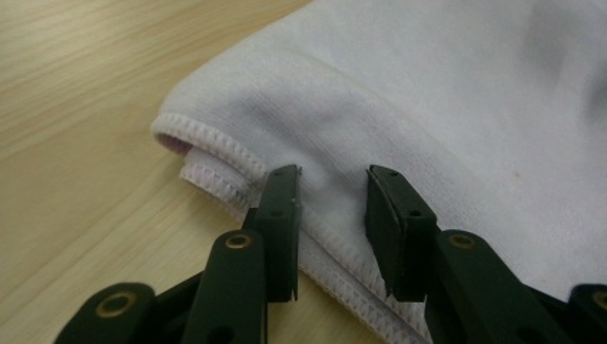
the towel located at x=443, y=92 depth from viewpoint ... 16.8 cm
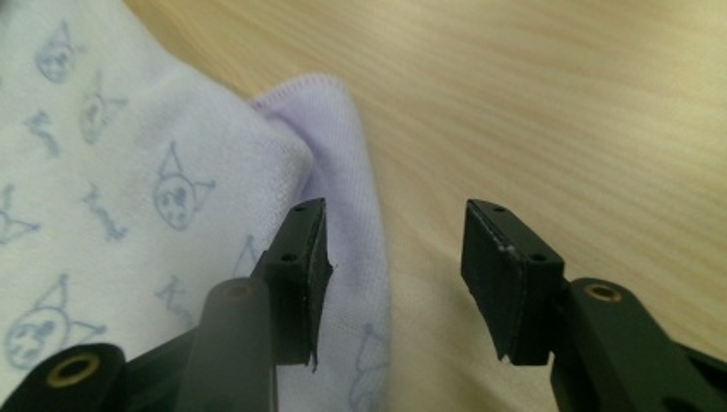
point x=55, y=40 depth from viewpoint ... 18.9 cm
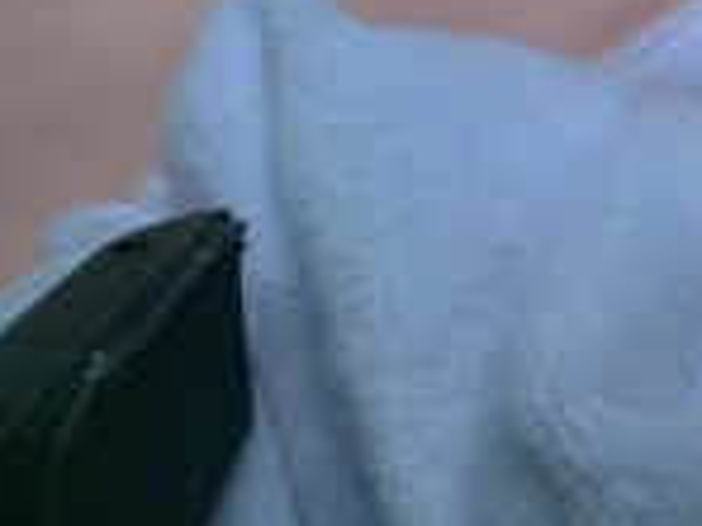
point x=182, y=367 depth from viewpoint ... 9.0 cm
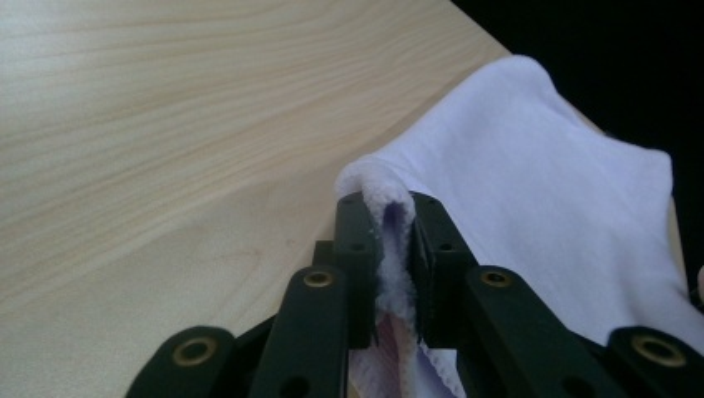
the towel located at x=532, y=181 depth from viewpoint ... 25.4 cm
